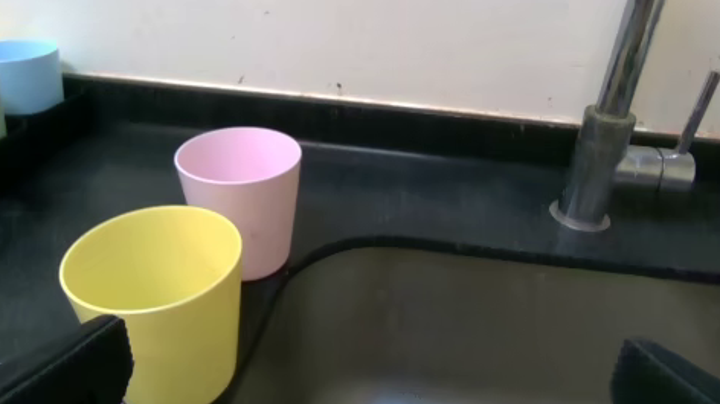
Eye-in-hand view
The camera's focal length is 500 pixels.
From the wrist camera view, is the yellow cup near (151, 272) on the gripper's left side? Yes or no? Yes
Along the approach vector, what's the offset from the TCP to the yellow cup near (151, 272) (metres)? 0.139 m
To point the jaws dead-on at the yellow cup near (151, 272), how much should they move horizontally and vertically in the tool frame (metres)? Left by 0.120 m / down by 0.094 m
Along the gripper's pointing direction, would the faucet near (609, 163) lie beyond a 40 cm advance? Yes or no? No
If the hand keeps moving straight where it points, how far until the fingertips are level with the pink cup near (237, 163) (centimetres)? 23.7 cm
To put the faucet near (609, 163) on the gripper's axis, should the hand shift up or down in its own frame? Down
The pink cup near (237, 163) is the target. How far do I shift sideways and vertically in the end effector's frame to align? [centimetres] Left by 9.7 cm / down by 7.8 cm
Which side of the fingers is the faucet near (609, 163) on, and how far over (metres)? Right by 0.177 m
